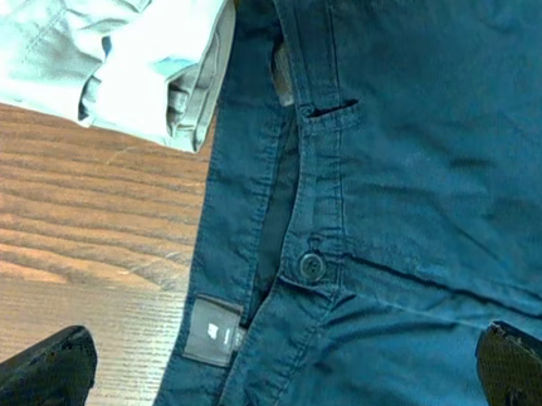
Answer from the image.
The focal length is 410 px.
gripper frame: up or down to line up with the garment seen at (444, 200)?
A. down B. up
A
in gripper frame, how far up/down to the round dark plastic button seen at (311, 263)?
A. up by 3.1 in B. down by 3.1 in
B
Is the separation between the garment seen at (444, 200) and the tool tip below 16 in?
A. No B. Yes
B
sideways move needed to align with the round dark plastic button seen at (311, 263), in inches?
right by 0.6 in
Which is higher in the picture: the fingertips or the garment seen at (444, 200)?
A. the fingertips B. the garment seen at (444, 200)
B
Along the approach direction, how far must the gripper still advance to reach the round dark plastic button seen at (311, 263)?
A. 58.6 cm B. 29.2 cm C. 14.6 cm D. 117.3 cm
C
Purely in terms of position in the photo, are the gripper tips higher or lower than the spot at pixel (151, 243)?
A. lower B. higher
A
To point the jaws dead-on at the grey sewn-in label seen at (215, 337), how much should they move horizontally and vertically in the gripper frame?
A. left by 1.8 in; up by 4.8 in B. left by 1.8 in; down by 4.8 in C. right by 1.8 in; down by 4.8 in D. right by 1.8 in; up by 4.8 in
B
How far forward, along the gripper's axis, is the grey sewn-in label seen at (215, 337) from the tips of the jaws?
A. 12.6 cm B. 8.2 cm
A
